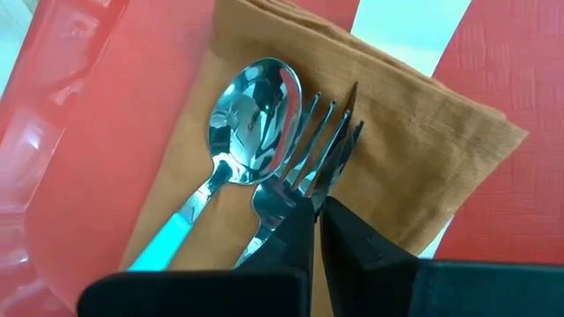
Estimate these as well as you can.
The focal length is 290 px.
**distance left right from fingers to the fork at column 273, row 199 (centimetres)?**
1.6 centimetres left

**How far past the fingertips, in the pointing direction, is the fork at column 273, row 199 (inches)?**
around 0.6 inches

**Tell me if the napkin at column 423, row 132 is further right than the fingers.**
yes

